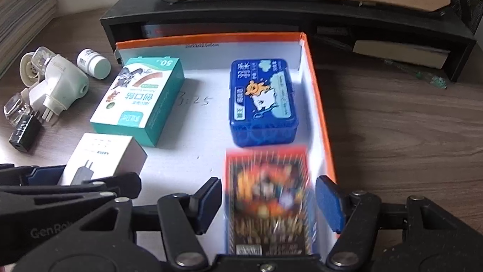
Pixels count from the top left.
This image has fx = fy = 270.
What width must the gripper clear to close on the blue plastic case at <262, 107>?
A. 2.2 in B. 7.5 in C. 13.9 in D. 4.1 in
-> A. 2.2 in
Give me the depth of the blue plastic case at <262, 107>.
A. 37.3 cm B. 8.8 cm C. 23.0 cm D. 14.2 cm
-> C. 23.0 cm
